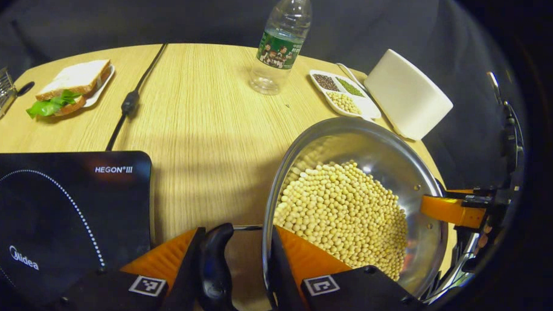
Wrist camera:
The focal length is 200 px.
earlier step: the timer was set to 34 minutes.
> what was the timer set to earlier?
34 minutes
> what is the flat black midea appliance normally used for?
it's a cooktop, used for heating pots and pans to cook food.
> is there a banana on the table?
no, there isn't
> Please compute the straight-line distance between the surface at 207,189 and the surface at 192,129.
Roughly 0.082m
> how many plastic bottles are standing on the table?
just one
